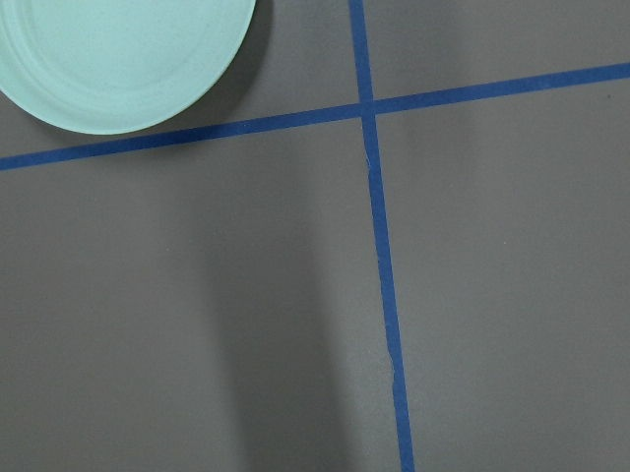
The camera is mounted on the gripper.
The picture puts the spot at pixel (85,29) at a depth of 0.345m.
The depth of the spot at pixel (466,327) is 0.338m.
The distance between the lens and the spot at pixel (491,379) is 0.339m.
The camera sees the spot at pixel (41,451) at a depth of 0.389m.
The picture puts the spot at pixel (348,191) at a depth of 0.338m.
